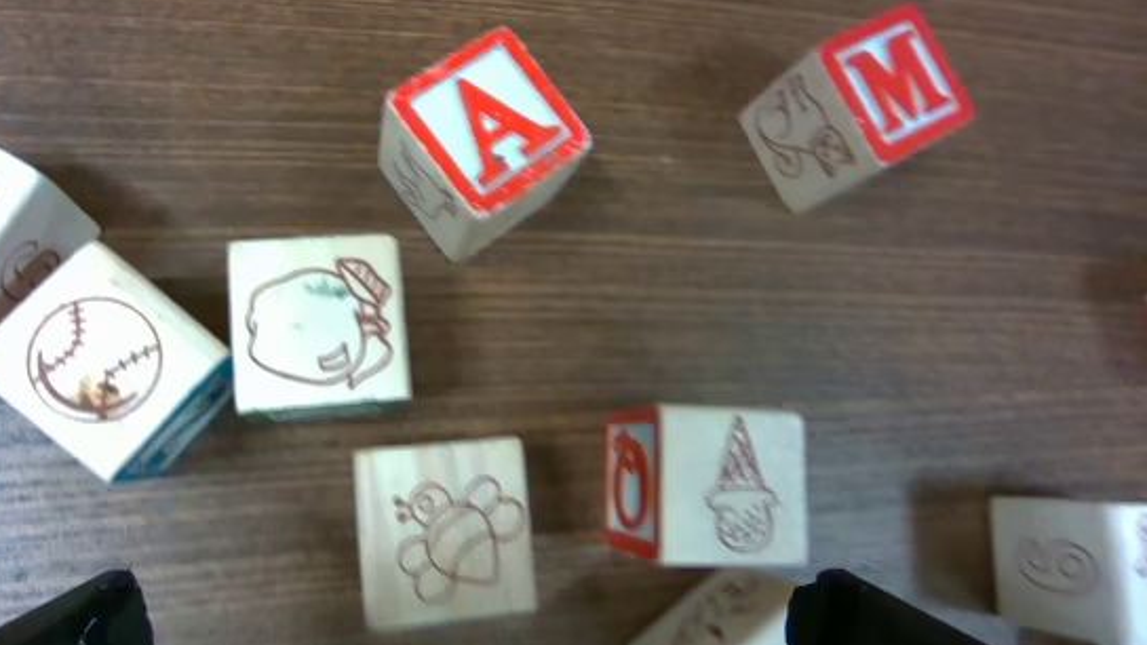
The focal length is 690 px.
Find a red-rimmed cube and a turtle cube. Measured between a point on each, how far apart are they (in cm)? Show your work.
Red-rimmed cube: at (869, 100), depth: about 14.7 cm
Turtle cube: at (443, 500), depth: about 11.9 cm
Offset across the image: about 12.2 cm
Depth offset = 14.7 - 11.9 = 2.8 cm
Total distance = sqrt(offset across the image^2 + depth offset^2) = sqrt(12.2^2 + 2.8^2) = 12.5 cm
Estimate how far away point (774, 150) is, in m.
0.169
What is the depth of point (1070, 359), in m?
0.186
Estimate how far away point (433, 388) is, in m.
0.152
